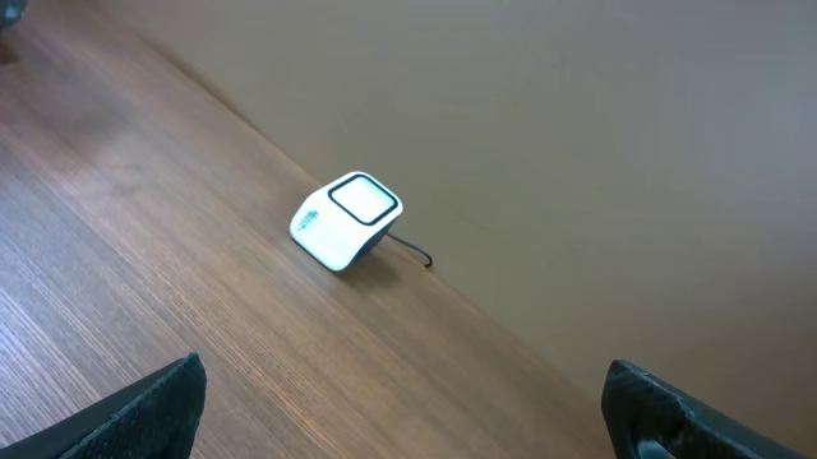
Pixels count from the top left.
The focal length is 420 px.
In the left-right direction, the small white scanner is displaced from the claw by 7.0cm left.
